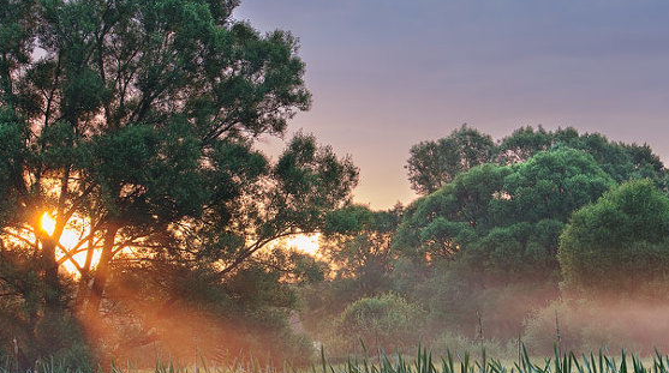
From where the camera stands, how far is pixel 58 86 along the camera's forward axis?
84.1 ft

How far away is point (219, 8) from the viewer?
27.8m

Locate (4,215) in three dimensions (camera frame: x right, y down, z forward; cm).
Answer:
(-750, 69, 2319)

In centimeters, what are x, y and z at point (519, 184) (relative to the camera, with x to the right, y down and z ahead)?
(782, -10, 4032)

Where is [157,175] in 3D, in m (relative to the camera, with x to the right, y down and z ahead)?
(-4.14, -0.23, 23.65)

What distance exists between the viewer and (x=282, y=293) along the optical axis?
84.3 feet

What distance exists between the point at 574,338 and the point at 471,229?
39.4ft

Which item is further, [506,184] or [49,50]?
[506,184]

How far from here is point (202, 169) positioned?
24813mm

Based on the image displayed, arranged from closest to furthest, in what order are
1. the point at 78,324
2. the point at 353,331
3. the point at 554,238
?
the point at 78,324 → the point at 353,331 → the point at 554,238

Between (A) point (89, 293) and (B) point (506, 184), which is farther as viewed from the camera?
(B) point (506, 184)

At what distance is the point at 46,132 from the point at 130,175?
2.40m

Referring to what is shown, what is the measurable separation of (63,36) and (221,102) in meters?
4.20

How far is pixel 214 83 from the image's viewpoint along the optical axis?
26.2 metres

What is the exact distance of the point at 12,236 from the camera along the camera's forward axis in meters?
24.6

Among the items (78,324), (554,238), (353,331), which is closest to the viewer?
(78,324)

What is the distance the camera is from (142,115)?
26.0 meters

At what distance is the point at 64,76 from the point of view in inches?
997

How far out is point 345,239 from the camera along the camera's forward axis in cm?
2737

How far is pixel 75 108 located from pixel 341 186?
7.25 meters

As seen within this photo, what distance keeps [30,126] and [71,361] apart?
5.96m

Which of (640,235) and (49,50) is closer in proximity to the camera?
(49,50)

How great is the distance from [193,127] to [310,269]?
5.06 metres
